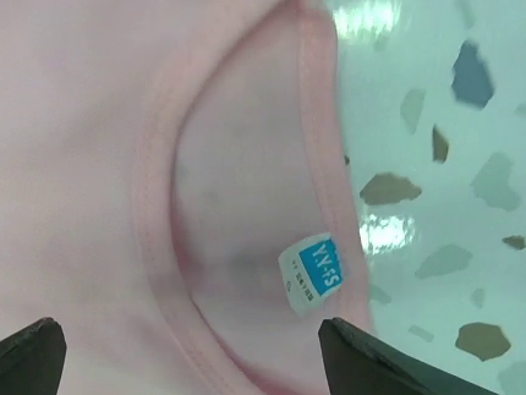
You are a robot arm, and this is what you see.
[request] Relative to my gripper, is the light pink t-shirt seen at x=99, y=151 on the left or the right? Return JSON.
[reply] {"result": "left"}
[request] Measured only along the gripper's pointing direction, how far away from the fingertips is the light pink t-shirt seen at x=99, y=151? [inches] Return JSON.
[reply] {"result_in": 2.7}
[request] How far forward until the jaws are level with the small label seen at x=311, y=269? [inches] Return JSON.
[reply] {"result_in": 1.5}
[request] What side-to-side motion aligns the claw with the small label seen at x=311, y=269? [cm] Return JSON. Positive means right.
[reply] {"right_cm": 4.7}
